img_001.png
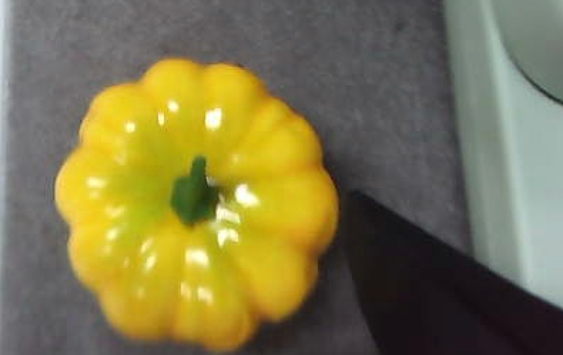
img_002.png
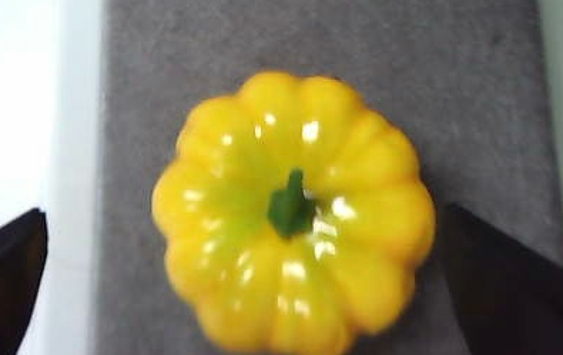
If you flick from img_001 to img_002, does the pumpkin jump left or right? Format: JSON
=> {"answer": "right"}
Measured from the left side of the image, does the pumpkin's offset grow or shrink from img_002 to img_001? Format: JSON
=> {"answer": "shrink"}
